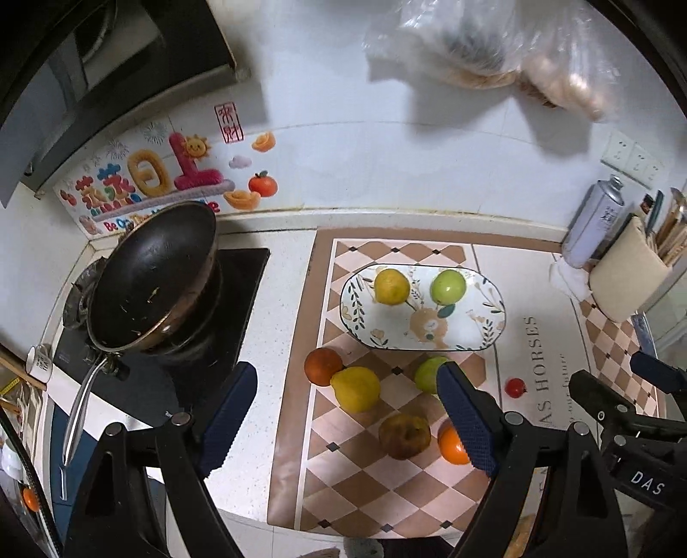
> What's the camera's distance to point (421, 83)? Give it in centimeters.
29.0
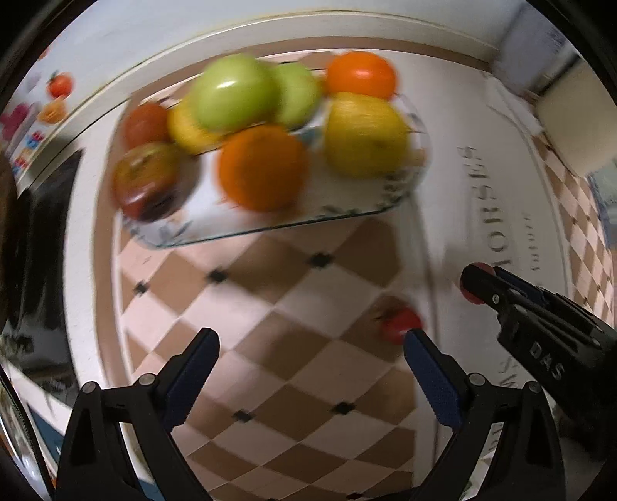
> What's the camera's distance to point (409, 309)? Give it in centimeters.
15.0
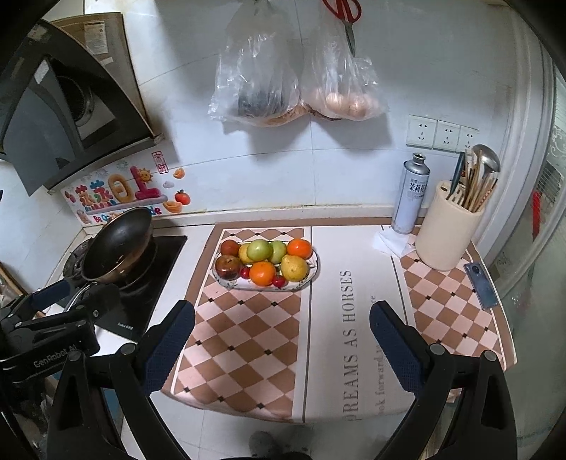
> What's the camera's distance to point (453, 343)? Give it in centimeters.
34.0
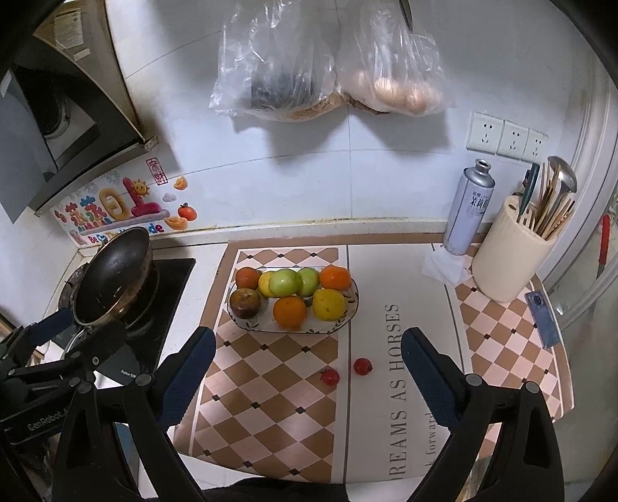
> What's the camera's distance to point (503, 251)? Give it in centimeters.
35.6
